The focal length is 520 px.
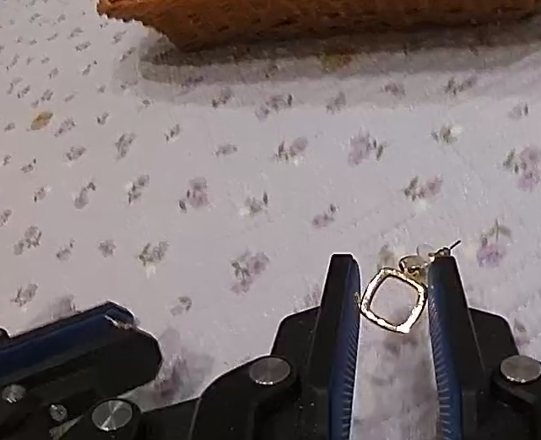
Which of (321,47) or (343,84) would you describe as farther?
(321,47)

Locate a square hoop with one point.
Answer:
[392,296]

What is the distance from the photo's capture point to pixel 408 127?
0.702ft

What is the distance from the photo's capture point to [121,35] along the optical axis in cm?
37.9

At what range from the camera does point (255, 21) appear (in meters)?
0.281

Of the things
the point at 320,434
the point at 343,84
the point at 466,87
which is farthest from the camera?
the point at 343,84

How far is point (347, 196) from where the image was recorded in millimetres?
206

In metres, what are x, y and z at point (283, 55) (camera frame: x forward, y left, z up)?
(0.283, -0.005, 0.092)

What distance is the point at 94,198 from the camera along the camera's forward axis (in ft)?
0.873

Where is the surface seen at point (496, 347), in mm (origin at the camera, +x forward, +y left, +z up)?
(86, -39, -24)

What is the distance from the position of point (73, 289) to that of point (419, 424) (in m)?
0.166

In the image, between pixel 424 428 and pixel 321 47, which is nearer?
pixel 424 428

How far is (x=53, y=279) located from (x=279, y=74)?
16.0cm

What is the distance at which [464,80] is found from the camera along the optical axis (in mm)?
216

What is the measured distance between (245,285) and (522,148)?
0.391 ft

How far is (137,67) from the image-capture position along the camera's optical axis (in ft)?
1.093

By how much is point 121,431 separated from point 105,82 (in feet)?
1.007

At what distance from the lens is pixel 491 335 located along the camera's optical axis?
0.293 feet
